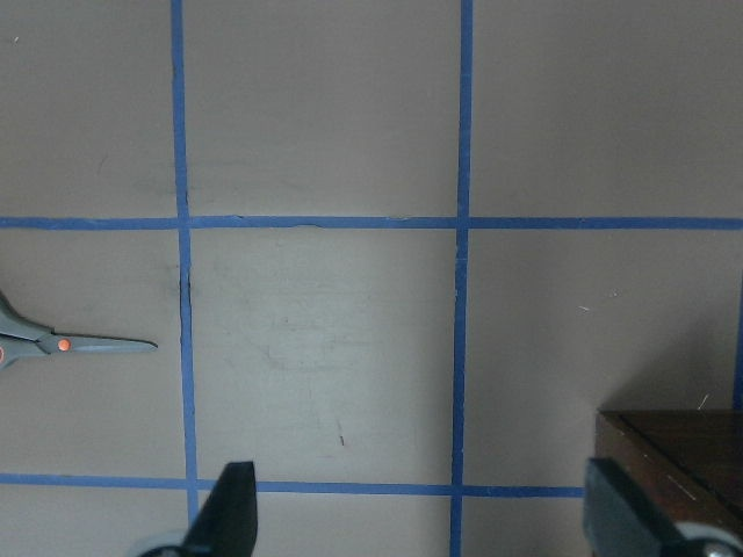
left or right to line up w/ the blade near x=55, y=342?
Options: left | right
left
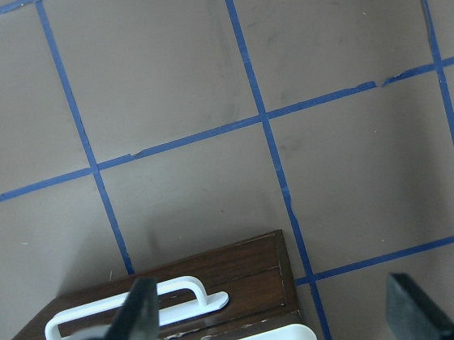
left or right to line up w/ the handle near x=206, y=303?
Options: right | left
left
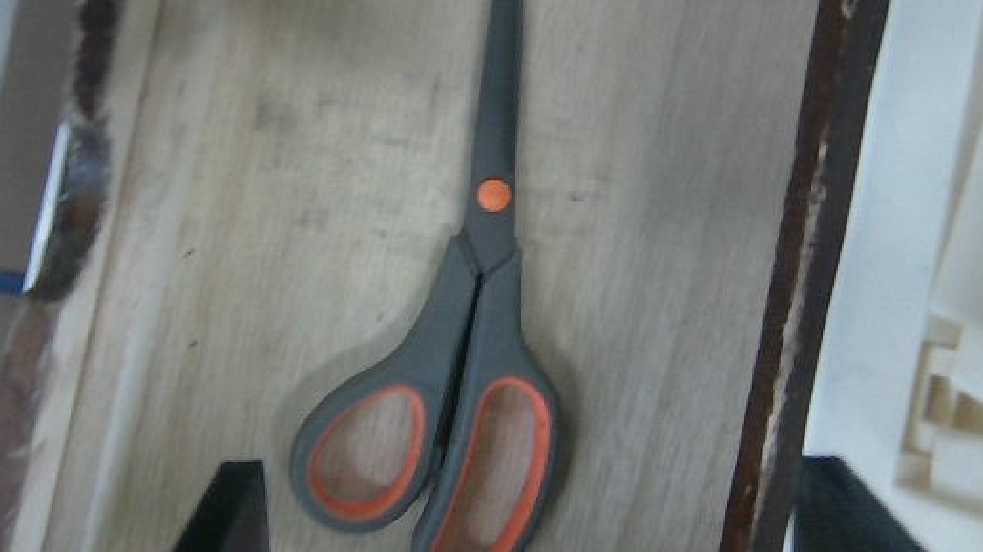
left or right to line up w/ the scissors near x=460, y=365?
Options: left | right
left
